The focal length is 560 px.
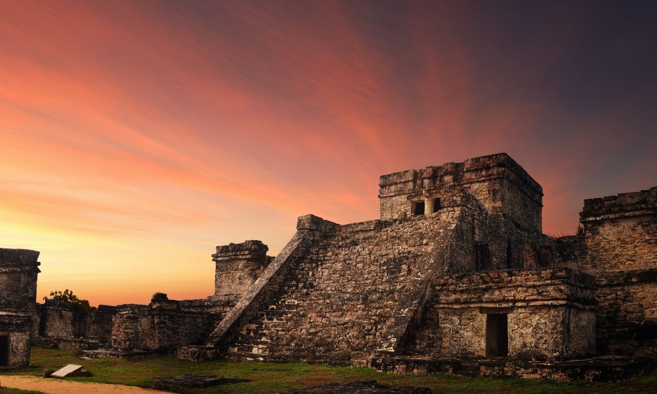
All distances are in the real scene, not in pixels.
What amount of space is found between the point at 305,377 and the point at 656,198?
14.1m

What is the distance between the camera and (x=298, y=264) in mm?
18938

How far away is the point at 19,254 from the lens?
23672 millimetres

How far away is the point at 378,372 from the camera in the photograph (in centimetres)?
1149

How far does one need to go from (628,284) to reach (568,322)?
127 inches

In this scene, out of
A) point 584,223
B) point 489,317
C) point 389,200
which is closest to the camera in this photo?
point 489,317

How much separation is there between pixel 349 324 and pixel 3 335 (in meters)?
8.75

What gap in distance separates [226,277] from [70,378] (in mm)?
11943

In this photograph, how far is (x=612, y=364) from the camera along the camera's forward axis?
9.17m

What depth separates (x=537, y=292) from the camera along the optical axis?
10695 millimetres

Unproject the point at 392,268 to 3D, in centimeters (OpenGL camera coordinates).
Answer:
(186, -207, -1631)

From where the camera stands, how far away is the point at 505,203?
71.3 ft

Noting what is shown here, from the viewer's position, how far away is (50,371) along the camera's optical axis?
13156 millimetres

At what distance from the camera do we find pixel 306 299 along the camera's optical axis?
1673cm

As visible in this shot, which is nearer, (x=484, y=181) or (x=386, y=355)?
(x=386, y=355)

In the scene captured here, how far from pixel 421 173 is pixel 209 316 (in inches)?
424

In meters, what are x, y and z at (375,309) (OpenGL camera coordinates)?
(1.23, -2.96, -14.81)

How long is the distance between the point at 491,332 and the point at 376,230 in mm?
7814

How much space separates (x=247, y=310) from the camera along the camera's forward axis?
16672mm

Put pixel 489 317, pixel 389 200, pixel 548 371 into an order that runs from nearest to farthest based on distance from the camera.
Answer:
pixel 548 371 → pixel 489 317 → pixel 389 200

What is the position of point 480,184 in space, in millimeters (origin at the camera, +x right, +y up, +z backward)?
(6002, 485, -22188)

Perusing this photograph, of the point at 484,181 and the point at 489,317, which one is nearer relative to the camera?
the point at 489,317
